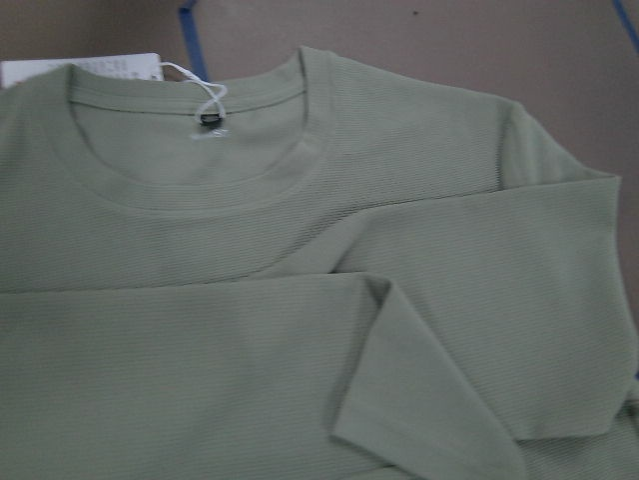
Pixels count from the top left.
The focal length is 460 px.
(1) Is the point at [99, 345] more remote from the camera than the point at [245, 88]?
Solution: No.
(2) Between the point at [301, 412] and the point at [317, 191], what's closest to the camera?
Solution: The point at [301, 412].
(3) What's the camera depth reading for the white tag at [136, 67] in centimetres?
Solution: 32.4 centimeters.
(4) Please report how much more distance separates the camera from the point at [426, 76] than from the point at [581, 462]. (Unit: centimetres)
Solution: 6.6 centimeters.
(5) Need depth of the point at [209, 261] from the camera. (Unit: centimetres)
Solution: 29.7 centimeters.
